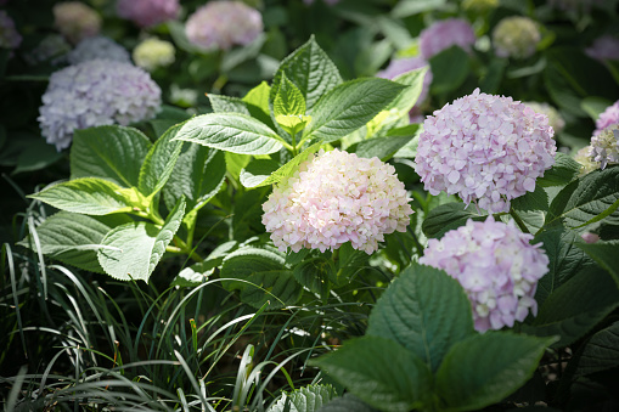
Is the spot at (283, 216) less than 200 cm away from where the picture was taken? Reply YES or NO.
YES
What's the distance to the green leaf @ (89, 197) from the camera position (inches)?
35.2 in
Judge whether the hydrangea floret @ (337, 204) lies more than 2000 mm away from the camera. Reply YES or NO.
NO
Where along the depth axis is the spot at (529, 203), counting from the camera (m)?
0.776 m
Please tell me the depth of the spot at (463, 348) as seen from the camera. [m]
0.657 m
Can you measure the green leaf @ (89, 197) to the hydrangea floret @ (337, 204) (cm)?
30.3 cm
